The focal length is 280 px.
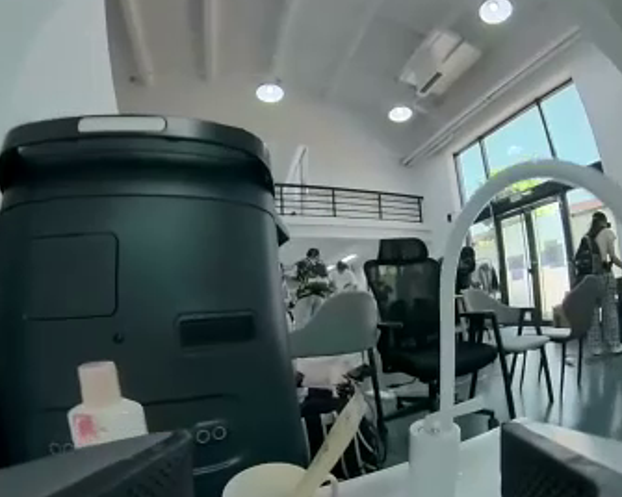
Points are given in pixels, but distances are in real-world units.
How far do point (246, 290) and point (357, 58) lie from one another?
6.07m

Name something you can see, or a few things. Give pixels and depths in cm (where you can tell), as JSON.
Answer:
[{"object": "clear dispenser", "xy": [435, 466]}, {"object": "pale toothbrush", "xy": [331, 447], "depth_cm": 17.4}]

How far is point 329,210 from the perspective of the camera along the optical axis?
6.18 m

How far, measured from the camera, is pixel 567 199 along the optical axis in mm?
3717

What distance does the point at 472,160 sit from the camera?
5.68 meters

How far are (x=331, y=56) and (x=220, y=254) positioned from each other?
6007 millimetres

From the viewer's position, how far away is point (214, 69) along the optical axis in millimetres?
5294

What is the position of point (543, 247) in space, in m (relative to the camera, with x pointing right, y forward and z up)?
(4.209, 4.150, 0.173)

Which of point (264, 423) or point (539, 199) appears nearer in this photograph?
point (264, 423)

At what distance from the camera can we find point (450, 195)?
6.05 metres

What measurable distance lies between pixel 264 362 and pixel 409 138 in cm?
750.8

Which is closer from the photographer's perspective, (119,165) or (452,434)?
(452,434)

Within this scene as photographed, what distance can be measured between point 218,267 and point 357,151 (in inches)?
257.22

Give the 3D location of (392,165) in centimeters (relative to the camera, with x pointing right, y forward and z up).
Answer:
(195.7, 671.2, 207.9)

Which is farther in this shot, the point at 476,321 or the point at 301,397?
the point at 476,321

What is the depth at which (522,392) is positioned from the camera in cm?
150.0

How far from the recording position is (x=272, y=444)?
1.287 feet

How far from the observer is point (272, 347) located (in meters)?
0.45
